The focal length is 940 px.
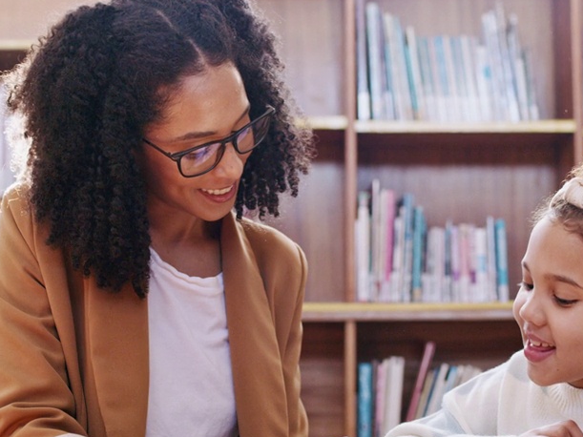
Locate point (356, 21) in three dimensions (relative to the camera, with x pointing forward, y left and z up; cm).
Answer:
(285, -20, 60)

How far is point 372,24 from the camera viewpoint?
9.33 ft

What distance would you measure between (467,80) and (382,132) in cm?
34

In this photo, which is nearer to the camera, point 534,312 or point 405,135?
point 534,312

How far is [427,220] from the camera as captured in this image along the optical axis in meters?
3.04

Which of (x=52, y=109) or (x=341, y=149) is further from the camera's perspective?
(x=341, y=149)

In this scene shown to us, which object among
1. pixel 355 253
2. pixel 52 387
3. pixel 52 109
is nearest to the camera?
pixel 52 387

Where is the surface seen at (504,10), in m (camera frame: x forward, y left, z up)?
(3.09, -0.70, 0.69)

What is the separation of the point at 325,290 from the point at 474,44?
91 cm

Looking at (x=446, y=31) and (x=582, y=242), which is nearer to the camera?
(x=582, y=242)

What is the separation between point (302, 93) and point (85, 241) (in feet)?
6.32

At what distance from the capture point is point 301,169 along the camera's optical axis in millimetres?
1709

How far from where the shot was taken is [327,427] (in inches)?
118

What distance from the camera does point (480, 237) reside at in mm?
2829

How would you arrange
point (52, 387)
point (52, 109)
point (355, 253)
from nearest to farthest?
1. point (52, 387)
2. point (52, 109)
3. point (355, 253)

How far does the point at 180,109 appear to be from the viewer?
4.55ft

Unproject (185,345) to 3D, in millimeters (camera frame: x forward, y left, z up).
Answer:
(1409, 158, -191)

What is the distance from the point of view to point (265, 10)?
307 cm

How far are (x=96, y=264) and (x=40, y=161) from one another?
19 centimetres

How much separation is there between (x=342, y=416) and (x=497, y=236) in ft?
2.48

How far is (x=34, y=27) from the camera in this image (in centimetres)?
328

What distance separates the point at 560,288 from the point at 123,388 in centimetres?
59

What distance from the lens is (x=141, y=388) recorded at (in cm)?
126
